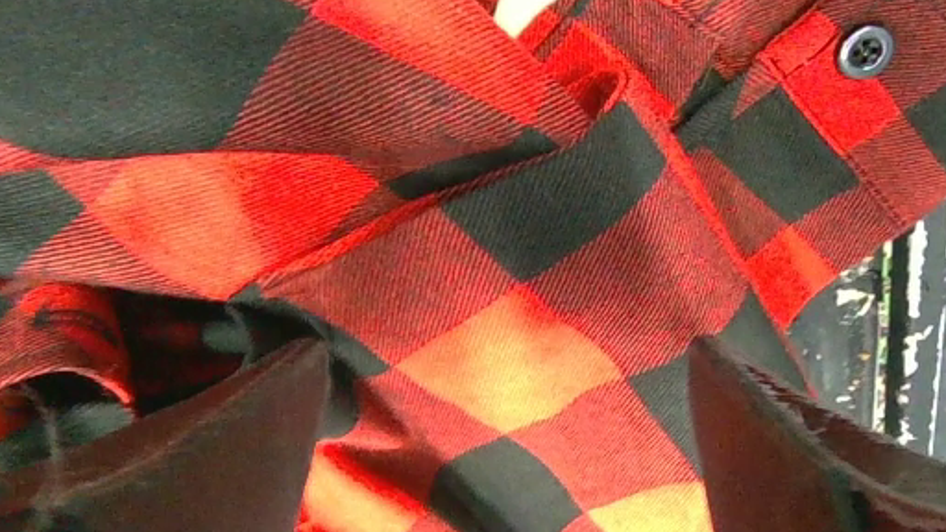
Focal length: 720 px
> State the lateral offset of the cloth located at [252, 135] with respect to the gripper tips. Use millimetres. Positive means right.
-38
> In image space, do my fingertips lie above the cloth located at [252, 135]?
no
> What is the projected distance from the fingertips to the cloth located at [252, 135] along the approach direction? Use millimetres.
6
